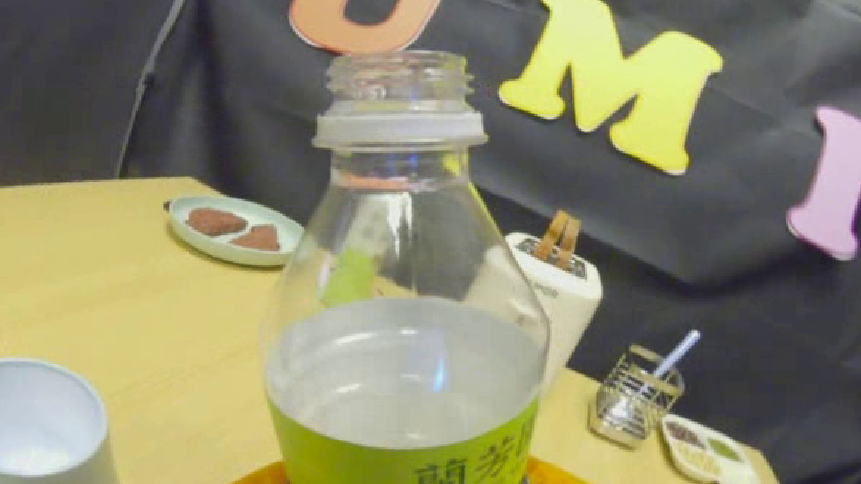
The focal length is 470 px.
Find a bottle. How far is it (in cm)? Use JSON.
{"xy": [407, 320], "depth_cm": 8.2}
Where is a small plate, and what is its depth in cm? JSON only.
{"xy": [251, 210], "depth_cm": 71.5}
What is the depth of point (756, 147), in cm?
60.0
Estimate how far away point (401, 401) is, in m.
0.080
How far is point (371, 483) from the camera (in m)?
0.083
